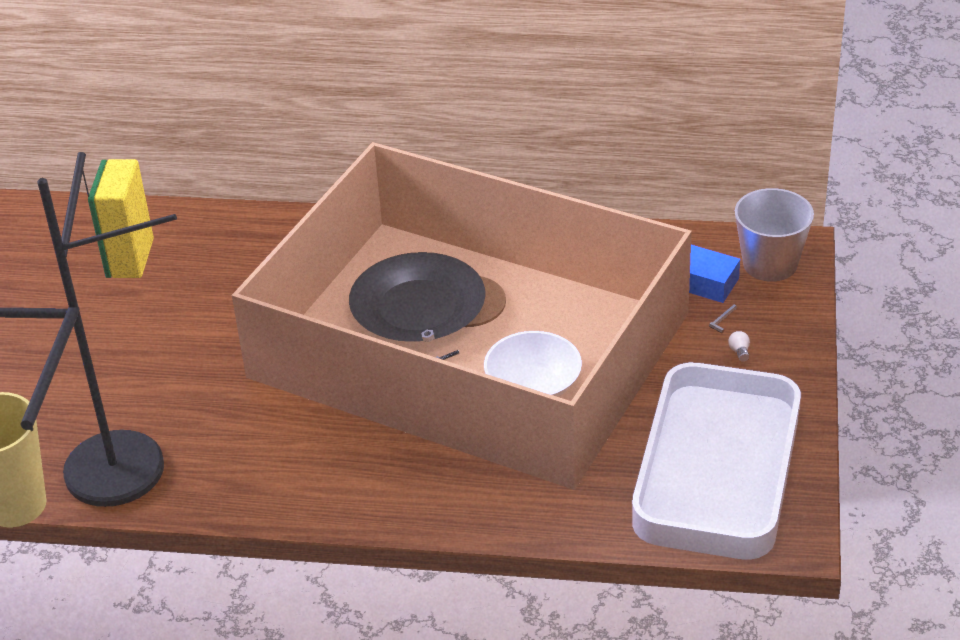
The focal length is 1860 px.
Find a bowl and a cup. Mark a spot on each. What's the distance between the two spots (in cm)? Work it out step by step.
Bowl: at (535, 361), depth ≈ 203.6 cm
Cup: at (772, 232), depth ≈ 216.5 cm
Offset in the image plane ≈ 31.6 cm
Depth offset = 216.5 - 203.6 = 12.9 cm
Total distance = √(offset in the image plane² + depth offset²) = √(31.6² + 12.9²) = 34.1 cm
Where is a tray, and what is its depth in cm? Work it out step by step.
Pixel: (717, 461)
Opposite edges: (647, 446), (787, 473)
Size in the image = √((787 - 647)² + (473 - 446)²) = 143 px
Actual size ≈ 14.5 cm
Depth = focal length · actual size / size in the image = 1860 · 14.5 / 143 = 188.6 cm
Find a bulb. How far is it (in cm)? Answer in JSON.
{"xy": [740, 344], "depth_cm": 202.9}
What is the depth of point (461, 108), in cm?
257.8
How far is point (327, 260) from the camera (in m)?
2.137
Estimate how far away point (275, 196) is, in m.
2.726
